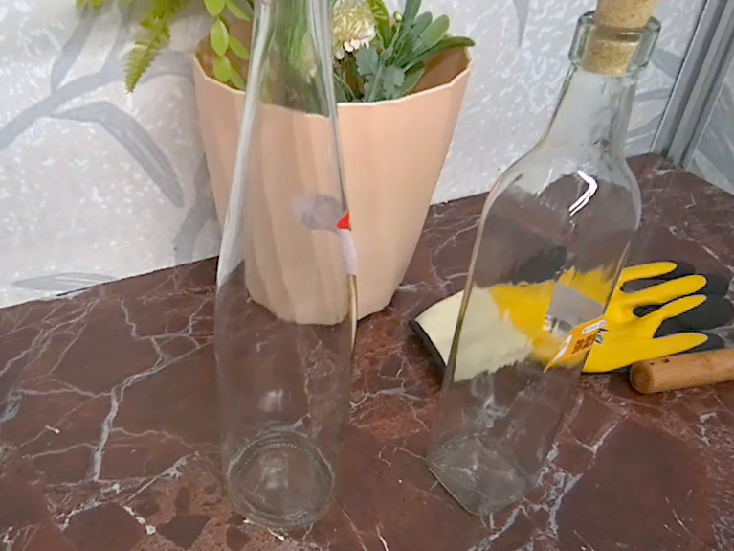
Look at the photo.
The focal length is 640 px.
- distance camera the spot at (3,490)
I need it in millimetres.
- 370 millimetres or so.
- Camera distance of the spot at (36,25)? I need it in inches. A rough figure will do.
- About 18 inches from the camera.
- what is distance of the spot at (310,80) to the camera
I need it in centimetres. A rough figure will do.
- It's roughly 27 centimetres from the lens.
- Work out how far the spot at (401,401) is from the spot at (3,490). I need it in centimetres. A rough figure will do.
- Approximately 28 centimetres.
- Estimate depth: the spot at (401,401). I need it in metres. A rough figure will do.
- It's roughly 0.48 metres from the lens.
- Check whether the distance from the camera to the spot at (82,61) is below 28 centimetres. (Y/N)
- N
